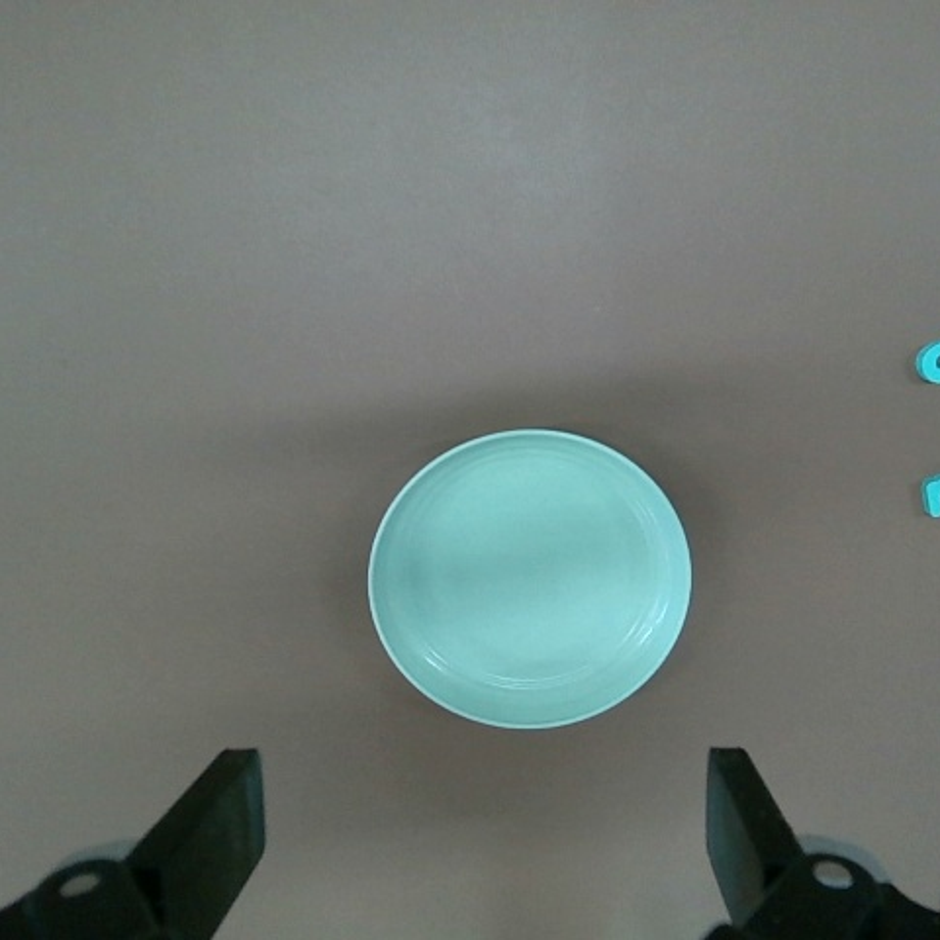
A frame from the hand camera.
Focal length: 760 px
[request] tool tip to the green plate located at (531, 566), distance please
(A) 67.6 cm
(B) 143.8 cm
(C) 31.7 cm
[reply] (C)
